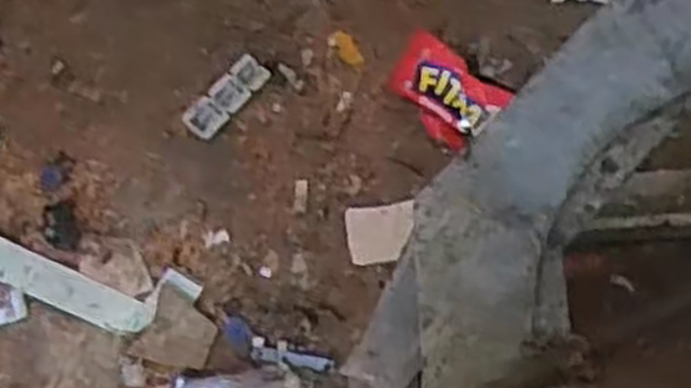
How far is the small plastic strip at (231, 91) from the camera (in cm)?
91.3
